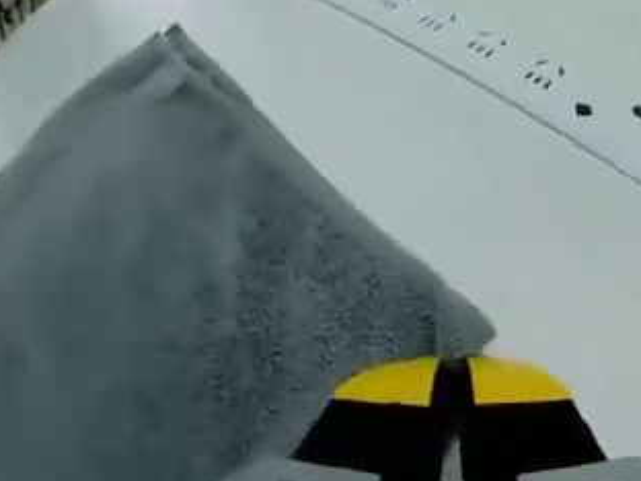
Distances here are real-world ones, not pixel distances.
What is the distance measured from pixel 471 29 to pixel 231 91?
15.8cm

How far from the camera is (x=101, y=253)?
217 mm

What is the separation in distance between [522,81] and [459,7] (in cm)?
8.5

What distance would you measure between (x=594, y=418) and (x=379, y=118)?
0.590 feet

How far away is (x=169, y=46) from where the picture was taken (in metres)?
0.291

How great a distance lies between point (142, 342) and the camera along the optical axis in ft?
0.612

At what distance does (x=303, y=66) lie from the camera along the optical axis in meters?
0.261

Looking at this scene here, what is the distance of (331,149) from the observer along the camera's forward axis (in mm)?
223

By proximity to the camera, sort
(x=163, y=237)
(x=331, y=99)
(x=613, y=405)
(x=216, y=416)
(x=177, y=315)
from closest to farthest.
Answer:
(x=613, y=405) → (x=216, y=416) → (x=177, y=315) → (x=163, y=237) → (x=331, y=99)

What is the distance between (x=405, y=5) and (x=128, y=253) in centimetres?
23.9

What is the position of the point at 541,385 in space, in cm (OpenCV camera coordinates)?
(5.0, 3.7, 9.1)

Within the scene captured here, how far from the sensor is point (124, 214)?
0.223m

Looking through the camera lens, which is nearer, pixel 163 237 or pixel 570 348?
pixel 570 348

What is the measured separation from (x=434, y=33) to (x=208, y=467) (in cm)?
26.7

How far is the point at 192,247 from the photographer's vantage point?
0.203m

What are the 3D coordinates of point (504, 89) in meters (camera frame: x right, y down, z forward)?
(0.099, -0.082, 0.211)

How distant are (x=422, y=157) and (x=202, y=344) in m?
0.136

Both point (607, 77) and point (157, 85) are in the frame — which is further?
point (157, 85)

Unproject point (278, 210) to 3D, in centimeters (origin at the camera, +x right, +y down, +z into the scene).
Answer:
(-1.9, -1.3, 20.0)

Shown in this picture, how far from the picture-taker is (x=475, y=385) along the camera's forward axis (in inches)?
3.81

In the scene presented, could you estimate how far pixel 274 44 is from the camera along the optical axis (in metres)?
0.281

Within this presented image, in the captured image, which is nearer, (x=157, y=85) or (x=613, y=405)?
(x=613, y=405)

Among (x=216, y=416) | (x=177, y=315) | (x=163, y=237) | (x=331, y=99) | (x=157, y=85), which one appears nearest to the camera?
(x=216, y=416)
